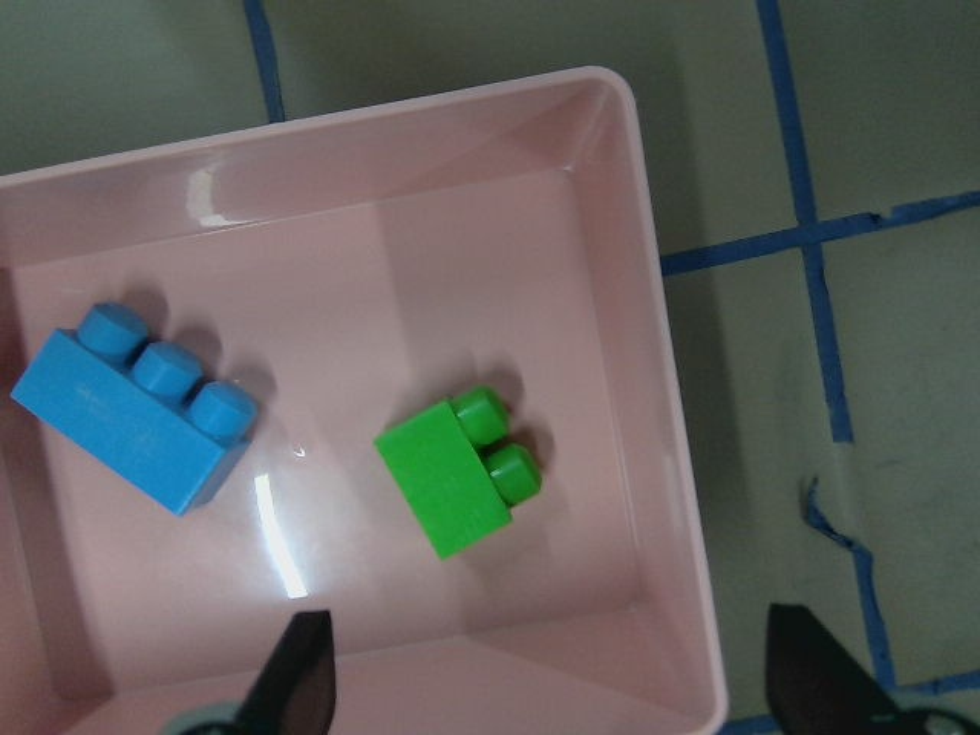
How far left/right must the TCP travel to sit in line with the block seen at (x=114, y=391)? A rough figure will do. 0.18 meters to the left
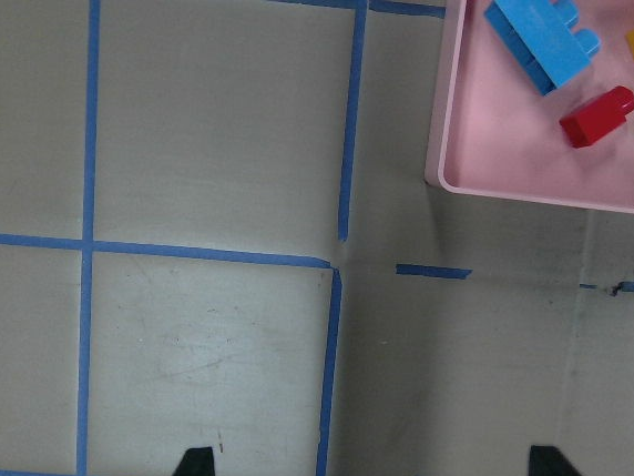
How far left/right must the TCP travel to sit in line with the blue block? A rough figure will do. 0.15 meters to the right
